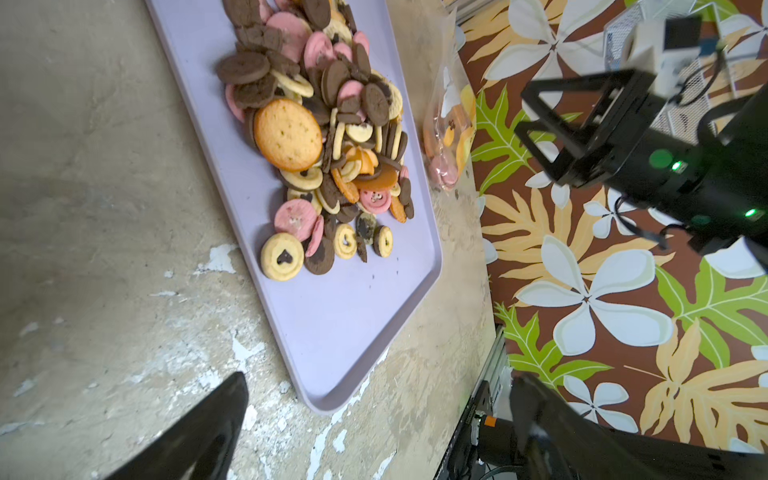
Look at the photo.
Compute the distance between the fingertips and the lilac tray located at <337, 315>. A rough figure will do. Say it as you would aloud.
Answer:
fourteen centimetres
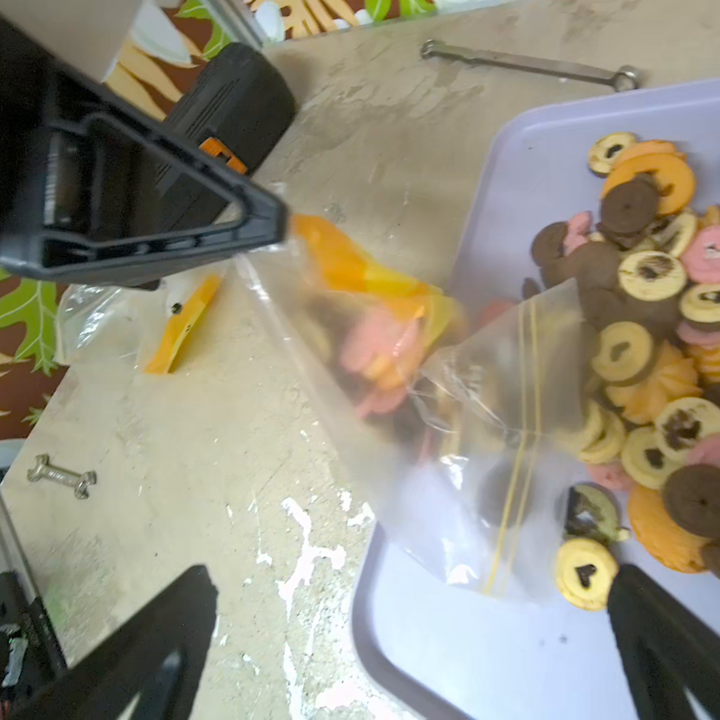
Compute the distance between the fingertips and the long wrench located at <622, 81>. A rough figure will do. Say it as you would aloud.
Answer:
thirty-four centimetres
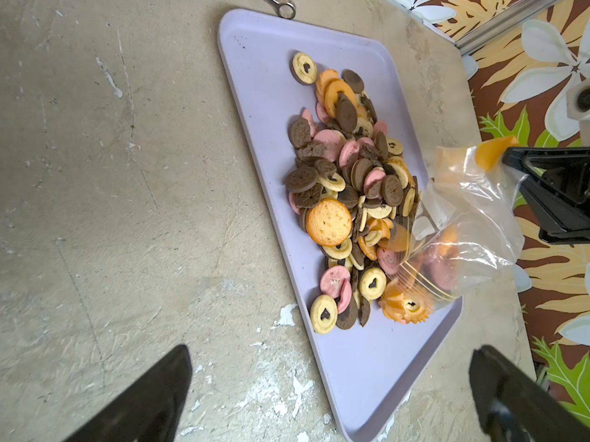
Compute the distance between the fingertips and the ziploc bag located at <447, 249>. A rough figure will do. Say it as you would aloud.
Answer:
eighteen centimetres
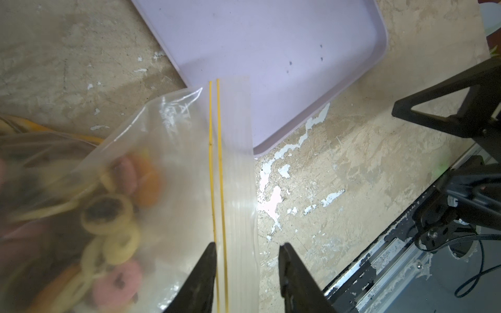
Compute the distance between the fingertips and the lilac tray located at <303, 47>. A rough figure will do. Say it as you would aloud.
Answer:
twenty-two centimetres
